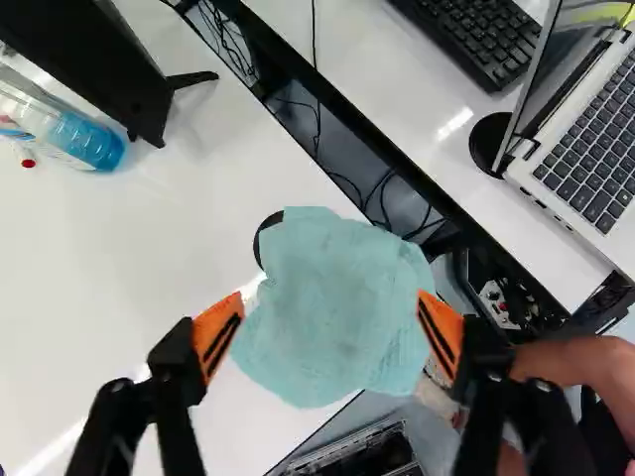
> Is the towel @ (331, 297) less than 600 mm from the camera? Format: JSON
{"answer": true}
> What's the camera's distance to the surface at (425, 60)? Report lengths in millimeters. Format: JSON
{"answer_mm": 312}
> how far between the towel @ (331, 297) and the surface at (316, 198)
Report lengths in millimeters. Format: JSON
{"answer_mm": 132}
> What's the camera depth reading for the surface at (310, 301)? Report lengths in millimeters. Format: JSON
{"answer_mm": 248}
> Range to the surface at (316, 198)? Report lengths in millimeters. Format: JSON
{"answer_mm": 306}
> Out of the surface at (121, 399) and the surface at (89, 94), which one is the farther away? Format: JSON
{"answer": "surface at (89, 94)"}
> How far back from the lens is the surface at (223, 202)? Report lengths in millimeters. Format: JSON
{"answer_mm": 314}
